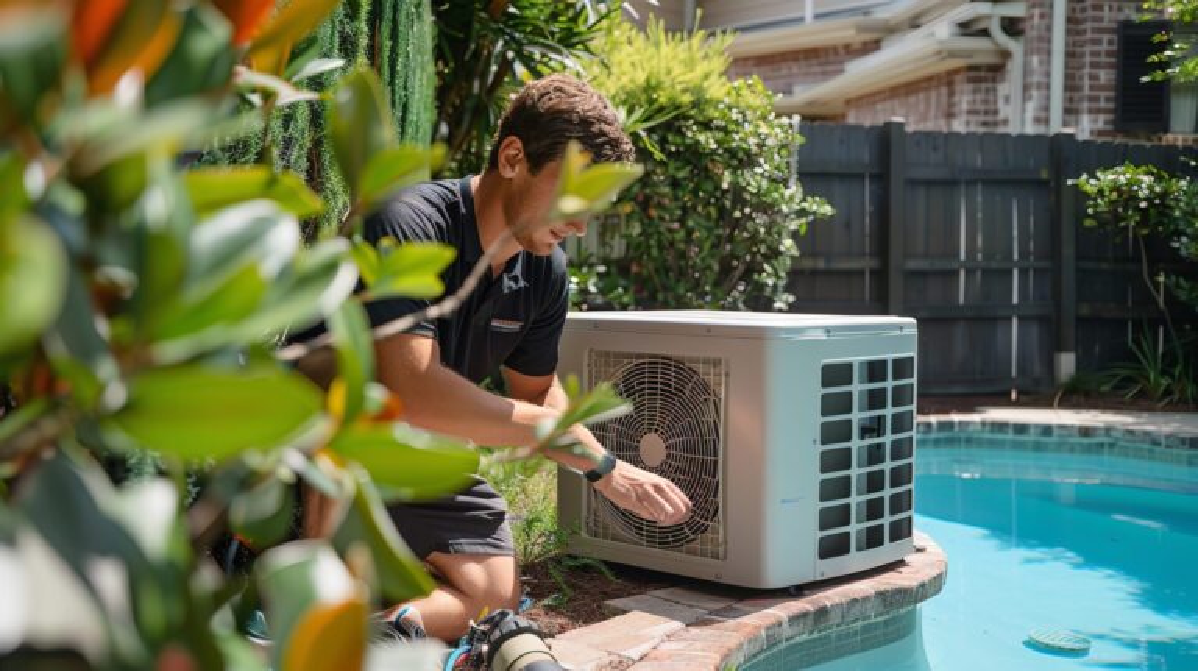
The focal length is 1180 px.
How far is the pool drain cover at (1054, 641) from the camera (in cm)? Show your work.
Endpoints: (1025, 639), (1090, 644)
Real size ≈ 16.6 cm
Size in the image = √((1090 − 1025)² + (644 − 639)²) = 65 px
Distance = focal length × real size / size in the image = 1180 × 16.6 / 65 = 301.4 cm
